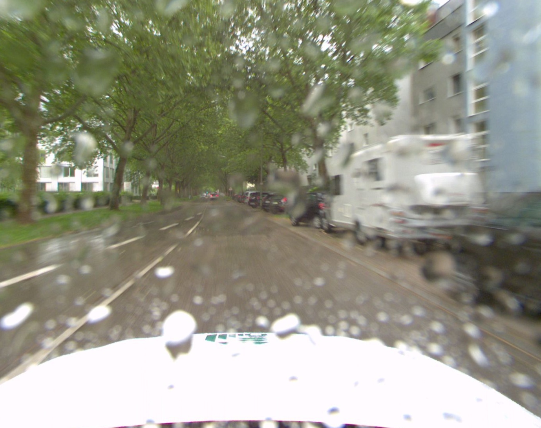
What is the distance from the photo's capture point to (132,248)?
1109 cm

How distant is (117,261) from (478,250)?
286 inches

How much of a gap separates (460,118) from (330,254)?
2219 centimetres

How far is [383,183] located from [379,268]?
2244mm

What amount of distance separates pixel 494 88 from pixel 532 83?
74.8 inches

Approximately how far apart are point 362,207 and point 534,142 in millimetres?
15279

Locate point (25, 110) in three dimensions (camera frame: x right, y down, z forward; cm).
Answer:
(-1121, -466, 1603)

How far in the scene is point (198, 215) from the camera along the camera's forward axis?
92.0ft

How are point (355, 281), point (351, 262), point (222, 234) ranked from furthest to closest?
1. point (222, 234)
2. point (351, 262)
3. point (355, 281)

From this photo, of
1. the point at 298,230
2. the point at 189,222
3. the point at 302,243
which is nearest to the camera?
the point at 302,243

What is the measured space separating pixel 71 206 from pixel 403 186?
33.4m

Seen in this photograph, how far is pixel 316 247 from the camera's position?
35.8 feet

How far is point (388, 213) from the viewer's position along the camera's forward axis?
9120 mm

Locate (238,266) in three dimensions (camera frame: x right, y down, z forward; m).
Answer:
(-0.72, 1.09, 8.11)

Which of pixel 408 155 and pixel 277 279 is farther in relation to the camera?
pixel 408 155

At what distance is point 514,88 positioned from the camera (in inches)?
820

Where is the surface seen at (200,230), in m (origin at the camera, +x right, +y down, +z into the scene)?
(-3.04, 0.66, 16.09)

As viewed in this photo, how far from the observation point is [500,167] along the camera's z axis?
22.0 meters

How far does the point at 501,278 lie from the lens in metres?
4.82

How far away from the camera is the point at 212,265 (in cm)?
809

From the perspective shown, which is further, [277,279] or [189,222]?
[189,222]

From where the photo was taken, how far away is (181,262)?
337 inches

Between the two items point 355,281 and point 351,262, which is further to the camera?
point 351,262
